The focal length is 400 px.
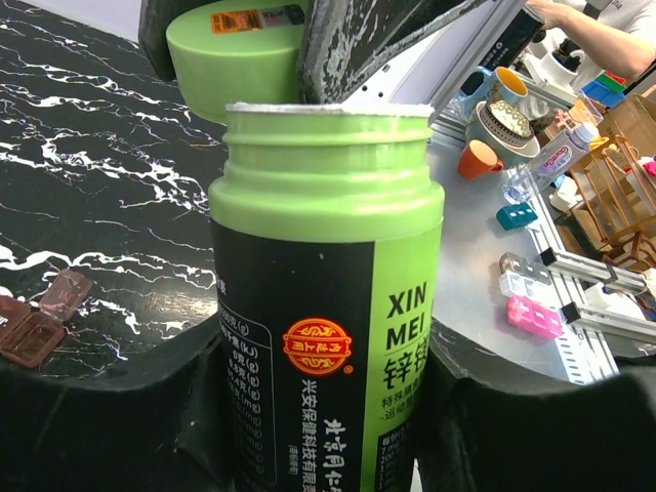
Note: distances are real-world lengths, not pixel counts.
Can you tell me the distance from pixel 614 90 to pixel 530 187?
10.638 feet

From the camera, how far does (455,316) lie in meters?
0.549

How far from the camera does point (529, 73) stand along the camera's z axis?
1201 millimetres

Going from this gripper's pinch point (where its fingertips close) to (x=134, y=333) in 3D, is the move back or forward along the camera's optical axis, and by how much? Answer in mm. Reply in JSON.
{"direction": "forward", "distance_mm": 221}

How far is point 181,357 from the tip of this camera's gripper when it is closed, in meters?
0.071

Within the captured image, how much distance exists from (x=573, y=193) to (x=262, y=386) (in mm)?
2914

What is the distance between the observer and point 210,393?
0.300 ft

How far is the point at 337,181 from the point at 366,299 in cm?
2.1

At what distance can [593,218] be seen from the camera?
2.324m

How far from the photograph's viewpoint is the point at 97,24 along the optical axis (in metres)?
0.581

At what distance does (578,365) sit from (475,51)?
536 millimetres

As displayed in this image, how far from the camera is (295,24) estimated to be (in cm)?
8.8

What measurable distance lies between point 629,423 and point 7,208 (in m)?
0.491

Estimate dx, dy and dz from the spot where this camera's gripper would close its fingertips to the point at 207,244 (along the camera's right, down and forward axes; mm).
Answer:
(-137, -25, 305)

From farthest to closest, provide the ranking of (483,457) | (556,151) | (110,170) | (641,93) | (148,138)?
(641,93) > (556,151) > (148,138) > (110,170) > (483,457)

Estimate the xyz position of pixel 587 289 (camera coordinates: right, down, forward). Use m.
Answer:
(0.475, 0.073, 0.727)

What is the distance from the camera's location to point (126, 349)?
1.180 ft

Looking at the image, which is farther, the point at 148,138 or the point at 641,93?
the point at 641,93

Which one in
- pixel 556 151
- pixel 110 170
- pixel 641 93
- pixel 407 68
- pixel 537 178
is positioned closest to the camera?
pixel 407 68

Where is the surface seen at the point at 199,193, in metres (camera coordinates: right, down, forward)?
(-0.160, -0.069, 0.489)

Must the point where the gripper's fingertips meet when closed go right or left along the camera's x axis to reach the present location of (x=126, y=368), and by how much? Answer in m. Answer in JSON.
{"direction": "left", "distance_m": 0.038}

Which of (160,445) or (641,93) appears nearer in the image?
(160,445)

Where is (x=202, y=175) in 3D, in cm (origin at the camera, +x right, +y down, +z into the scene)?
(-16.1, -9.4, 50.6)

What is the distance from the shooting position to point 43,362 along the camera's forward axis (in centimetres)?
32.8

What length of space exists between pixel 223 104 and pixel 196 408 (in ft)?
0.219

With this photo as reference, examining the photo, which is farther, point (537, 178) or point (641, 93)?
point (641, 93)

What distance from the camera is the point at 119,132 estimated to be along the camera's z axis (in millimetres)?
490
